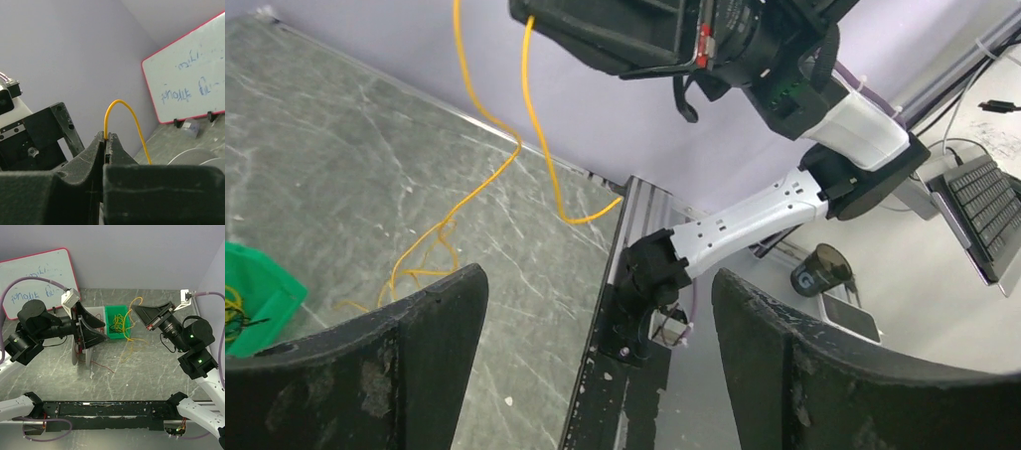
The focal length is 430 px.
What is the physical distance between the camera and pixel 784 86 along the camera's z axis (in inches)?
12.08

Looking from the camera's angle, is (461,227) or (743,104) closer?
(461,227)

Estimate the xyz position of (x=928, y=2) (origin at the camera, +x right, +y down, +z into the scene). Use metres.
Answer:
(0.436, -0.318, 0.612)

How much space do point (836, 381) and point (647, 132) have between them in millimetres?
755

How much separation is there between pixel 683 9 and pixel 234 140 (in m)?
0.641

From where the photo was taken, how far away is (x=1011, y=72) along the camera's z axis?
58.8 centimetres

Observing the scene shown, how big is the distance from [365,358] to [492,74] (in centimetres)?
76.7

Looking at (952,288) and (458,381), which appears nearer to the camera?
(458,381)

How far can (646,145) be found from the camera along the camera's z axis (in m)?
0.814

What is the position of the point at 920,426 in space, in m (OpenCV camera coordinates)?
(0.036, 0.024, 0.052)

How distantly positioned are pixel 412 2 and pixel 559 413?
2.218 feet

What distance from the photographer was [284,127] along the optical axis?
0.591m

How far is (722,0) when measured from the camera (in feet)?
0.705

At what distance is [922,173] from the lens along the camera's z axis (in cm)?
57.4

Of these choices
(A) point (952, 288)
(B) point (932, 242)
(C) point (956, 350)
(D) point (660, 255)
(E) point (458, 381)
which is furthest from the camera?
(C) point (956, 350)

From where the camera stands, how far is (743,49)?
269 millimetres

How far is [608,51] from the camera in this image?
199mm

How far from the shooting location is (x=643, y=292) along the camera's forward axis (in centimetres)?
57.5

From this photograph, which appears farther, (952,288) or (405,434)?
(952,288)

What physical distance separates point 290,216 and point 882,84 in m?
0.882

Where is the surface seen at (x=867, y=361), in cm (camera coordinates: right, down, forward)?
(4.0, 2.2, 7.0)

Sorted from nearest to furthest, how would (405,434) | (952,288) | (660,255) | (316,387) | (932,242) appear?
1. (316,387)
2. (405,434)
3. (660,255)
4. (932,242)
5. (952,288)

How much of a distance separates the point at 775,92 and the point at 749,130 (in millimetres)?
466
